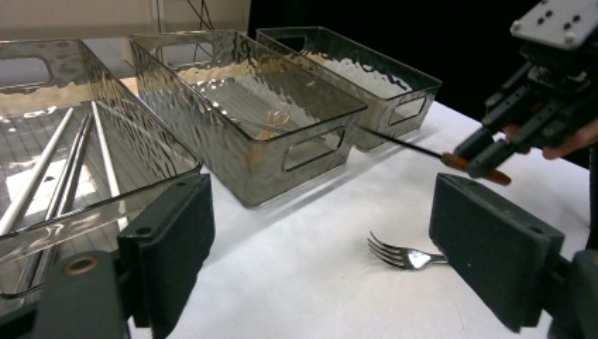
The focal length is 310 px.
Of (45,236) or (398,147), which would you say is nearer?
(45,236)

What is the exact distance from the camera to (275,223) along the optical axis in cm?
27.7

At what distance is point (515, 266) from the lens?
0.067 meters

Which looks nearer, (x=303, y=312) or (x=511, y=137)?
(x=303, y=312)

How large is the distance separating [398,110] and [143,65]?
12.55 inches

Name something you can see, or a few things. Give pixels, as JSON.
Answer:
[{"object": "knife", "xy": [409, 144]}]

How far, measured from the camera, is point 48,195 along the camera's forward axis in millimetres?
253

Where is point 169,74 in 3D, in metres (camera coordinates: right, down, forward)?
(-0.130, -0.096, 0.307)

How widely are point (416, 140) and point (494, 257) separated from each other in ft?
1.319

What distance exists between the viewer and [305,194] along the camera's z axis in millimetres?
316

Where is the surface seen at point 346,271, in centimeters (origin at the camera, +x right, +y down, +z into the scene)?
(3.9, 8.4, 25.1)

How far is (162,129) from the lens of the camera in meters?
0.236

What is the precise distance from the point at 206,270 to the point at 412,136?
13.89 inches

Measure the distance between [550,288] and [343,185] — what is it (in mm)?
275

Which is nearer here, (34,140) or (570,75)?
(570,75)

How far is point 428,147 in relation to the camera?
0.438 m

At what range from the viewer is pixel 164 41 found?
397 millimetres

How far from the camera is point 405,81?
482 mm
